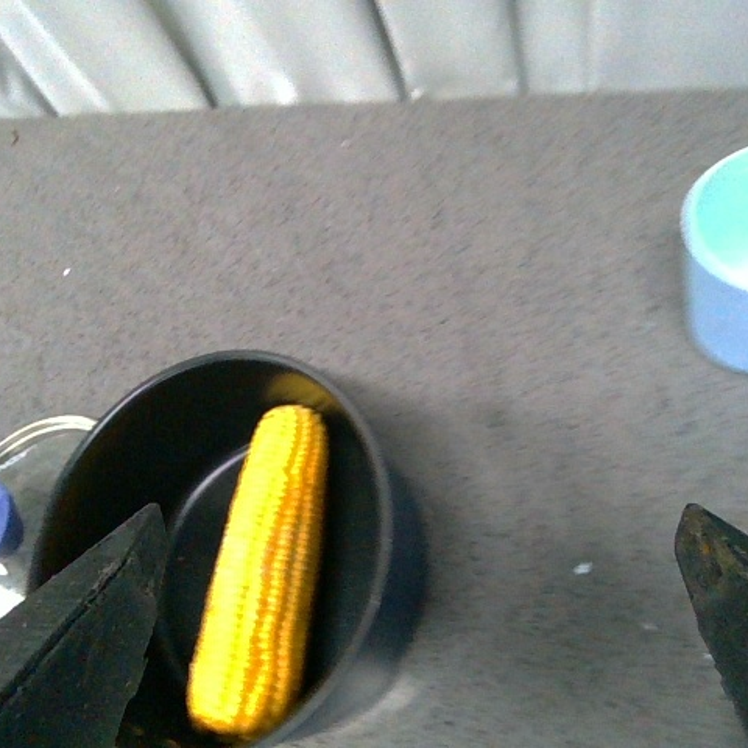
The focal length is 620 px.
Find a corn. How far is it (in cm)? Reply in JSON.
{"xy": [246, 670], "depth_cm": 26.5}
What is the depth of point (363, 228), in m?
0.425
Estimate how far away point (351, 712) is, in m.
0.284
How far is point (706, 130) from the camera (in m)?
0.362
